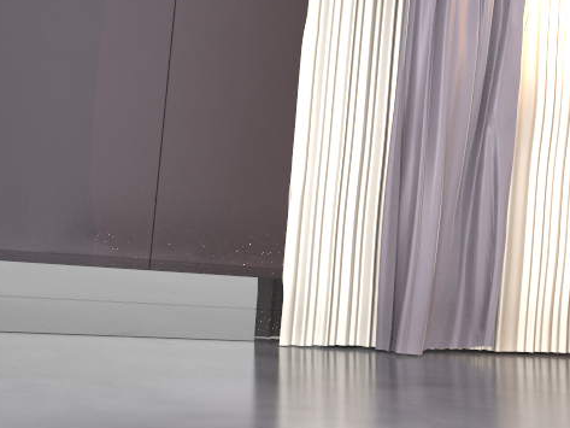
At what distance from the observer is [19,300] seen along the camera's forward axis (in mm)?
4598

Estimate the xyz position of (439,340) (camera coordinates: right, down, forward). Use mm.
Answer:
(756, 617, 5286)

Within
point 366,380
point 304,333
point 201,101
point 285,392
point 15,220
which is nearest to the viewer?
point 285,392

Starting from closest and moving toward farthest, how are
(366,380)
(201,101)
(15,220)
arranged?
(366,380) → (15,220) → (201,101)

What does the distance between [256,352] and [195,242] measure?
1483mm

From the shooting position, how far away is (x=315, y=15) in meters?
5.01

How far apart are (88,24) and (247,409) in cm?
309

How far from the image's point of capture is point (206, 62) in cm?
600

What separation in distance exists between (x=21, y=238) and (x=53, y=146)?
51 cm

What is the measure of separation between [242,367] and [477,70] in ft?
6.69

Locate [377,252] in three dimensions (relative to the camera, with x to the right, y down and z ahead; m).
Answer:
(0.45, 0.18, 5.18)

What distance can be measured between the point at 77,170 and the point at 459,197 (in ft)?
6.63

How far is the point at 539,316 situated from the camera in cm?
561

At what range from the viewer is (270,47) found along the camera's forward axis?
243 inches

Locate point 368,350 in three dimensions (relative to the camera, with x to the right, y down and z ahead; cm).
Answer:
(39, 64, 513)

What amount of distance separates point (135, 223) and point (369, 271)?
1.43m

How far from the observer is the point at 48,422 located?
109 inches

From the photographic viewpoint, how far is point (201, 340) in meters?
4.91

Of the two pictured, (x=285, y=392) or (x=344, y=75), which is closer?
(x=285, y=392)

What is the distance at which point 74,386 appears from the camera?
3358 millimetres

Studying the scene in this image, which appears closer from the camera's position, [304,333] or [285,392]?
[285,392]

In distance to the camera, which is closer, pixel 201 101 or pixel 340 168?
pixel 340 168

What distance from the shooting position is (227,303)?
5.01 meters
